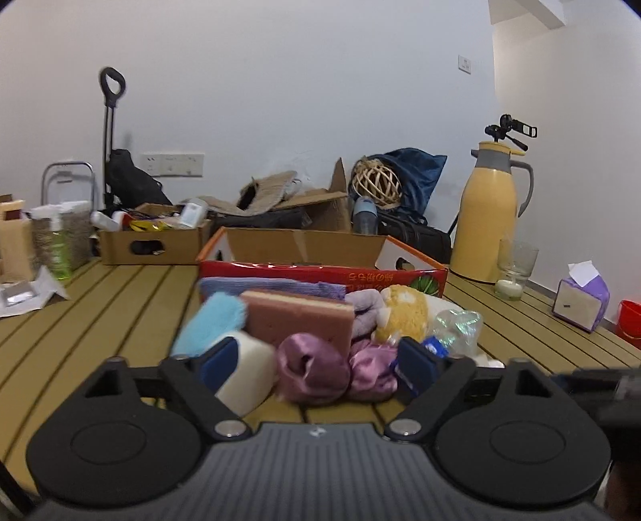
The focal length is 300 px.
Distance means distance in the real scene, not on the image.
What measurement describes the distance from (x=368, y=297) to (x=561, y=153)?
172.2 centimetres

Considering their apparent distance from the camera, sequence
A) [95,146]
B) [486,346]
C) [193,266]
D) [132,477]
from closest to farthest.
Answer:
[132,477], [486,346], [193,266], [95,146]

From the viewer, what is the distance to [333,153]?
1.109 metres

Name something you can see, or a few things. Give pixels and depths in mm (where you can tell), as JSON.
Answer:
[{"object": "purple satin scrunchie", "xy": [312, 371], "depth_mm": 195}, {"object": "glass candle", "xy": [512, 268]}, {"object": "purple tissue box", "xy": [580, 300]}, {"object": "pink sponge", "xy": [299, 316], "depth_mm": 236}, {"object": "lilac towel", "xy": [272, 286], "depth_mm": 275}, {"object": "white foam block", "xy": [248, 371], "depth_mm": 192}]

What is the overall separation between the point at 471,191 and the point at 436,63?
0.970 metres

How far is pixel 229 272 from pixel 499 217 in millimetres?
525

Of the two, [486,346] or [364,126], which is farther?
[364,126]

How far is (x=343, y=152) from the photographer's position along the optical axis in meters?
1.118

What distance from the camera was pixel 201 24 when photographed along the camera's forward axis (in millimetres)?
809

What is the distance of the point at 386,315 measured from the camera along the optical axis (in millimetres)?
290

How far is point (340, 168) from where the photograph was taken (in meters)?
0.825

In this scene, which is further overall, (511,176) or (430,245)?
(430,245)

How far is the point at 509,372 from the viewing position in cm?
7.8

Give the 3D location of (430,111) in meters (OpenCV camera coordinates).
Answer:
(0.502, -0.702, 1.147)

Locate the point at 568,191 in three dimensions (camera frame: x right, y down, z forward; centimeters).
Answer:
(138.3, -42.0, 118.9)

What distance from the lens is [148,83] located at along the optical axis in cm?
84.1

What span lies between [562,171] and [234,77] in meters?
1.723

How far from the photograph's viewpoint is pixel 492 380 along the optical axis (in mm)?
80
